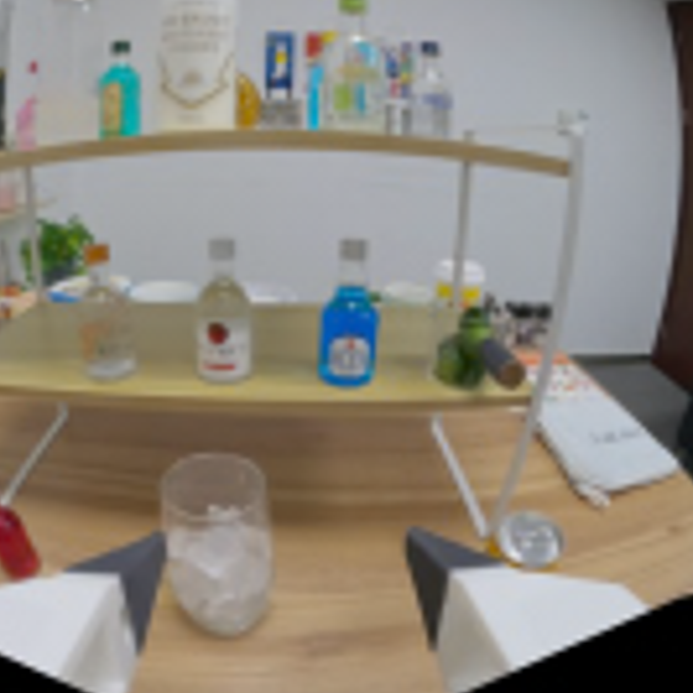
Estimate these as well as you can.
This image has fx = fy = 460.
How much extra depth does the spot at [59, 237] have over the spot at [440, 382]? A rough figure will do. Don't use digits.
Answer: ninety-one centimetres
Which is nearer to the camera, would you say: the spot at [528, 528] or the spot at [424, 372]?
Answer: the spot at [528, 528]
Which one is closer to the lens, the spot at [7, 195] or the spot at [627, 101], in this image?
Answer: the spot at [7, 195]
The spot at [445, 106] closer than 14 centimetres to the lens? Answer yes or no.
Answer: no
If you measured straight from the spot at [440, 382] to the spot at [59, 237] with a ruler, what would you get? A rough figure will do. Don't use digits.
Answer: one hundred forty centimetres
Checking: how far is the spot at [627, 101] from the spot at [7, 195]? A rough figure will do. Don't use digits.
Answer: three hundred six centimetres
